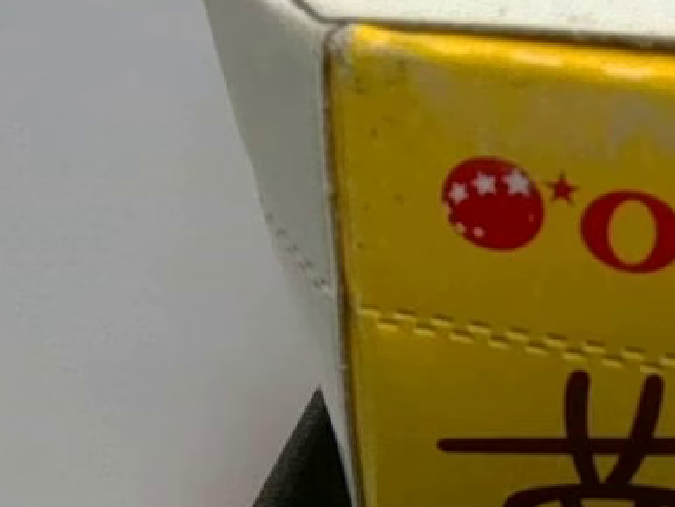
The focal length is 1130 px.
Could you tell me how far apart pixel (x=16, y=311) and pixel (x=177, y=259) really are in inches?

2 inches

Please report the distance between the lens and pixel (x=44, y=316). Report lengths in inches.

12 inches

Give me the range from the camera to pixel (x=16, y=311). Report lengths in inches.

12 inches

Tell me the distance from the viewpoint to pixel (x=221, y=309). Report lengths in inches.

11 inches

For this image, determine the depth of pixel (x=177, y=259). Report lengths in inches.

11 inches

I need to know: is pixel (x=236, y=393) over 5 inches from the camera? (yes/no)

Yes

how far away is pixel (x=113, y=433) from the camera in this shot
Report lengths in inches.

12 inches

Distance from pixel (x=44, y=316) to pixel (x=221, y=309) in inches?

2 inches

